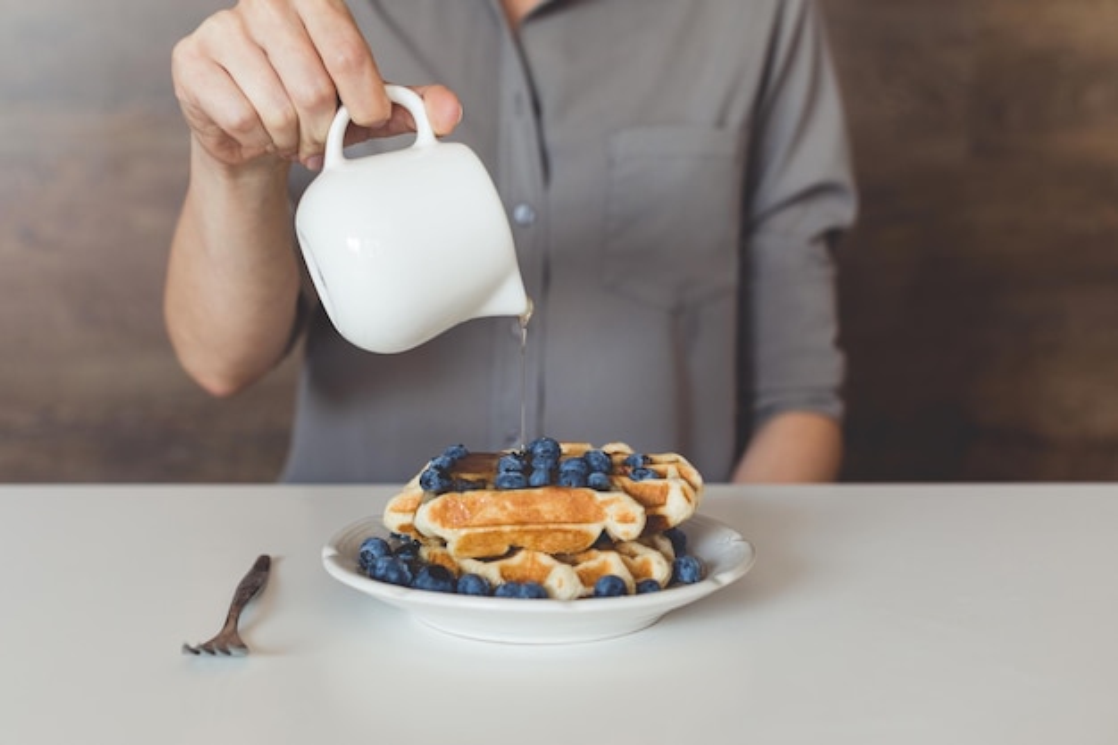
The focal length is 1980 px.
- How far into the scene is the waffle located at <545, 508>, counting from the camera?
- Roughly 950 millimeters.
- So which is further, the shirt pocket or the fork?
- The shirt pocket.
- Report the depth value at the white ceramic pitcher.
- Roughly 981 millimeters.
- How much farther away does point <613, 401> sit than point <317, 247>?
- Roughly 563 millimeters.
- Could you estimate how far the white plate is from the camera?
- Roughly 899 millimeters.
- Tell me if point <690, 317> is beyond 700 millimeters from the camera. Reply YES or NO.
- YES.
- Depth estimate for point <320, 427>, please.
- Roughly 1562 millimeters.
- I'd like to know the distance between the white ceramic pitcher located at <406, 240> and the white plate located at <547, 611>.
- Roughly 204 millimeters.
